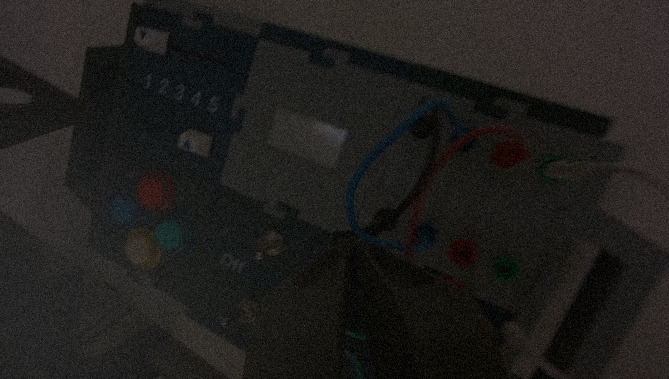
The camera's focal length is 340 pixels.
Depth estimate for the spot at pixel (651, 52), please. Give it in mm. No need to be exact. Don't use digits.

Two hundred twenty-eight millimetres

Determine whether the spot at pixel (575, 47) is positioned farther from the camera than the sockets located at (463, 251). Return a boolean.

True

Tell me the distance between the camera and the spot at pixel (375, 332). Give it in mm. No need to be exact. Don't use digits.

One hundred eight millimetres

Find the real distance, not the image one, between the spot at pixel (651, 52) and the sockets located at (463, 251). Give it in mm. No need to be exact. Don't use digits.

One hundred ninety-seven millimetres

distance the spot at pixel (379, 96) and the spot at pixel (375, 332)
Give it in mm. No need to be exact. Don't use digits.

One hundred thirty-two millimetres

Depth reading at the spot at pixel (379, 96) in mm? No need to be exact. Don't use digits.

One hundred ninety-four millimetres

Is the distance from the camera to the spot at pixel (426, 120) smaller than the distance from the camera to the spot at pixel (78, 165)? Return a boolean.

True

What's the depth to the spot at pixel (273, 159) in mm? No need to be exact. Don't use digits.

Two hundred nineteen millimetres

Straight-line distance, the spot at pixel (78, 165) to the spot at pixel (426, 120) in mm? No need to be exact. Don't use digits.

Two hundred seventy millimetres

